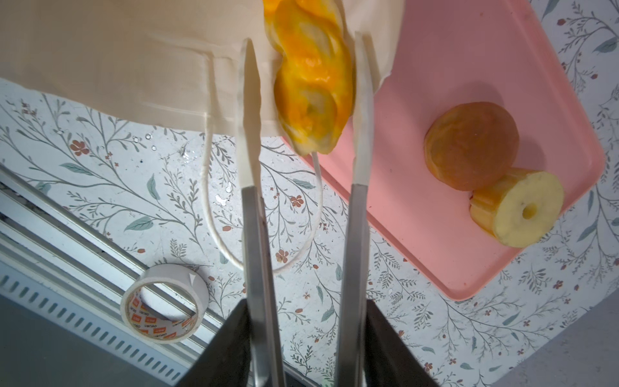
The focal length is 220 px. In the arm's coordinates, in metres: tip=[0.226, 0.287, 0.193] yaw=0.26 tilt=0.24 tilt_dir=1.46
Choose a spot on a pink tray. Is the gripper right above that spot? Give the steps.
Pink tray: pixel (476, 51)
Spot straight below the gripper: (292, 195)
Gap right in the image ≈ 0.207 m
Gap up in the image ≈ 0.154 m
Image right, in the arm's axes = (cos(yaw), sin(yaw)) = (cos(0.26), sin(0.26)) = (0.966, 0.257)
Image up, in the arm's axes = (-sin(yaw), cos(yaw)) = (-0.257, 0.966)
Move = gap right × image right + gap up × image up = 0.207 × (0.966, 0.257) + 0.154 × (-0.257, 0.966) = (0.160, 0.202) m
New position = tip + move = (0.226, 0.287) + (0.160, 0.202) = (0.386, 0.489) m
Length of the move = √(0.160² + 0.202²) = 0.258 m
Lined up (within 0.02 m)? 0.258 ≥ 0.02, so no
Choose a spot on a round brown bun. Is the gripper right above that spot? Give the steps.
Round brown bun: pixel (471, 141)
Spot straight below the gripper: (292, 195)
Gap right in the image ≈ 0.184 m
Gap up in the image ≈ 0.063 m
Image right, in the arm's axes = (cos(yaw), sin(yaw)) = (cos(0.26), sin(0.26)) = (0.966, 0.257)
Image up, in the arm's axes = (-sin(yaw), cos(yaw)) = (-0.257, 0.966)
Move = gap right × image right + gap up × image up = 0.184 × (0.966, 0.257) + 0.063 × (-0.257, 0.966) = (0.162, 0.108) m
New position = tip + move = (0.226, 0.287) + (0.162, 0.108) = (0.388, 0.395) m
Length of the move = √(0.162² + 0.108²) = 0.195 m
Lined up (within 0.02 m)? 0.195 ≥ 0.02, so no
